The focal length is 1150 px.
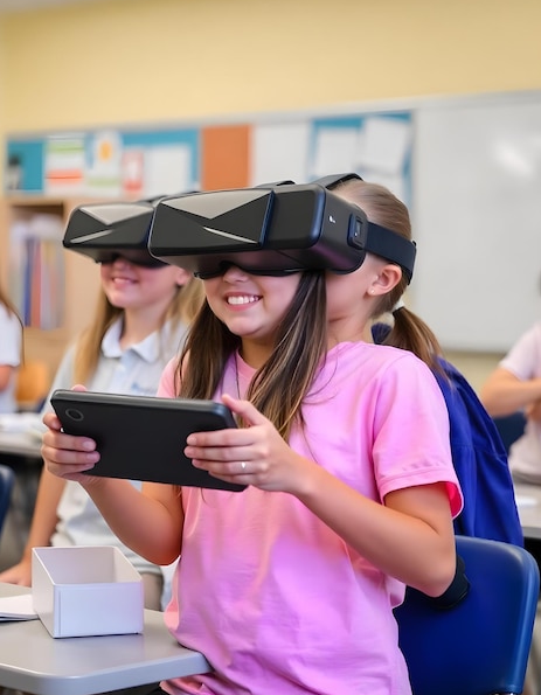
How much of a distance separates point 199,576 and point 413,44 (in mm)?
4145

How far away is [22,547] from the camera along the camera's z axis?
4.21 meters

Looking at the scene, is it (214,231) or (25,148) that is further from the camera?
(25,148)

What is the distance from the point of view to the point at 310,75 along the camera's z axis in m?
5.47

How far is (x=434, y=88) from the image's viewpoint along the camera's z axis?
512 centimetres

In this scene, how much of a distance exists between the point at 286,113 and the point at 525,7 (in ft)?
3.98

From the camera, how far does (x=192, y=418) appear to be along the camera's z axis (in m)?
1.15

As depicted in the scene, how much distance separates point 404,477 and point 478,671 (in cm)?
37

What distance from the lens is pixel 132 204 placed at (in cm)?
216

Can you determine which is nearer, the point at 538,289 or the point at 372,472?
the point at 372,472

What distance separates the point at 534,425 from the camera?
3180 millimetres

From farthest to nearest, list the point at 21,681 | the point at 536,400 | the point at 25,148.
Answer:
the point at 25,148
the point at 536,400
the point at 21,681

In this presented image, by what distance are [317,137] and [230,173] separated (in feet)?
1.63

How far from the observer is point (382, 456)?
4.37ft

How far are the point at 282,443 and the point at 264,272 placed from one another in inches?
10.9

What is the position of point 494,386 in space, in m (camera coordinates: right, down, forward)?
(0.63, 0.11, 3.23)

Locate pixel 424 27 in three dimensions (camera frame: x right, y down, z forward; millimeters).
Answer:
(683, -1417, 5112)

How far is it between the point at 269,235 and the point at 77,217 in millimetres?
933

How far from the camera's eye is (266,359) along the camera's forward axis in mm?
1451

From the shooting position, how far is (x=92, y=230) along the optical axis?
2134 mm

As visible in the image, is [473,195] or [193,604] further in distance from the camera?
[473,195]

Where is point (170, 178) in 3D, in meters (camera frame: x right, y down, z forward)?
(-0.51, -0.86, 5.87)

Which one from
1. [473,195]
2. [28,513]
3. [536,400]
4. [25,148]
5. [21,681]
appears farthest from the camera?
[25,148]
